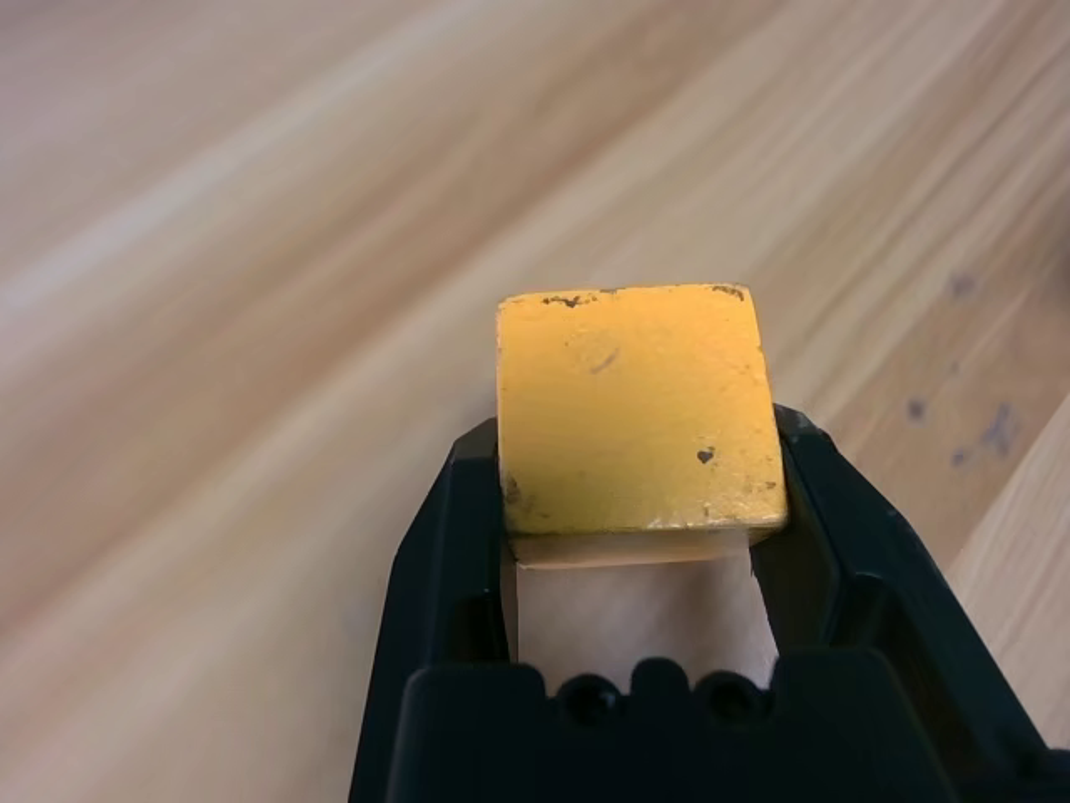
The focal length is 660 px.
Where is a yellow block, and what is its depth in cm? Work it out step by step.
Pixel: (641, 447)
Edges: (499, 433), (773, 417)
Size in pixels = sqrt((773 - 499)^2 + (433 - 417)^2) = 274 px
True size ≈ 4.2 cm
Distance = focal length * true size / size in pixels = 660 * 4.2 / 274 = 10.1 cm
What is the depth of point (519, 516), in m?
0.099
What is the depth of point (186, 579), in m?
0.146
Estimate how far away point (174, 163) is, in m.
0.201
